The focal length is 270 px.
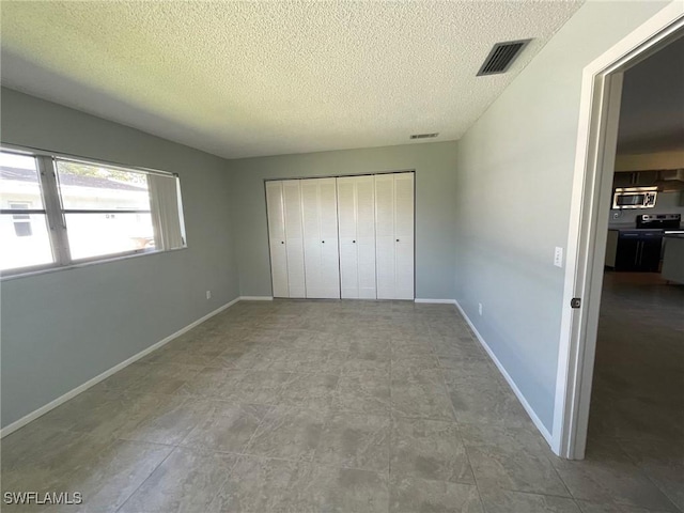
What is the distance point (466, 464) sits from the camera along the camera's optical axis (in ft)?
4.87

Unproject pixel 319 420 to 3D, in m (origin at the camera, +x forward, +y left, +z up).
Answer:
(1.85, 0.16, -1.14)

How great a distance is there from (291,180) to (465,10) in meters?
3.31

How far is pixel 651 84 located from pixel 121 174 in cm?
483

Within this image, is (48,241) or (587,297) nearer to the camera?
(587,297)

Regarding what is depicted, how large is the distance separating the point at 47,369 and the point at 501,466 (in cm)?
319

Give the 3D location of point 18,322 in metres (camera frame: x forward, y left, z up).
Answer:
(1.88, 2.28, -0.46)

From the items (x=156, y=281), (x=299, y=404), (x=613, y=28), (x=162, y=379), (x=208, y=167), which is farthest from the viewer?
(x=208, y=167)

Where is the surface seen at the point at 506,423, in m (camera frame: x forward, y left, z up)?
(1.76, -1.08, -1.10)

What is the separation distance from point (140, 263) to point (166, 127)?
4.75ft

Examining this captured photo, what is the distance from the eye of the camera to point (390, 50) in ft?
5.24

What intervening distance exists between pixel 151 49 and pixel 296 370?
8.25 feet

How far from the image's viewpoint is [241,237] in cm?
455

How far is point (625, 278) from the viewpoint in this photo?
539 centimetres

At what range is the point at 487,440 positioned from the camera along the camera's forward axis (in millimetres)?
1632

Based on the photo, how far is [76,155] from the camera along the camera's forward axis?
2256 mm

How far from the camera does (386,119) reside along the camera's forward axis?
9.05 ft

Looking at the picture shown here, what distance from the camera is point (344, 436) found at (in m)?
1.70

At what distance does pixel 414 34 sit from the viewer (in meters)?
1.46

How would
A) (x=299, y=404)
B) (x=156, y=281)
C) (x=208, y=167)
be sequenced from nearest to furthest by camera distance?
(x=299, y=404)
(x=156, y=281)
(x=208, y=167)

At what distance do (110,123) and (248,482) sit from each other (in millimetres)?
3183

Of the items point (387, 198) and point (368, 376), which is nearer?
point (368, 376)

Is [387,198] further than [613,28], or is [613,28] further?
[387,198]
